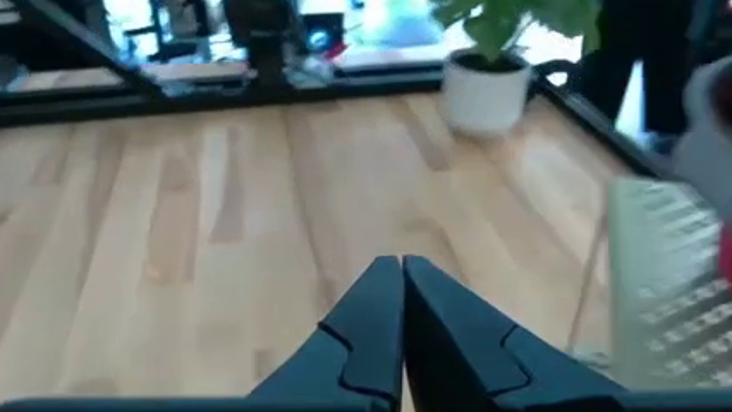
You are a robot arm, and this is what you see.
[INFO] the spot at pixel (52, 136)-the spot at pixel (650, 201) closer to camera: spot at pixel (650, 201)
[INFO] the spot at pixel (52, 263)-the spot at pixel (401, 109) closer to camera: spot at pixel (52, 263)
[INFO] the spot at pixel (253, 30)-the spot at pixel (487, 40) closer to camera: spot at pixel (487, 40)
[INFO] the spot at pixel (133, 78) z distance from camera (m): 0.69
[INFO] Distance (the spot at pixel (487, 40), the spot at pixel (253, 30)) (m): 0.30
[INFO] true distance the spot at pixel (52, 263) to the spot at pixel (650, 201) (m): 0.45
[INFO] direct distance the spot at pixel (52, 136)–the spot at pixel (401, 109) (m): 0.42
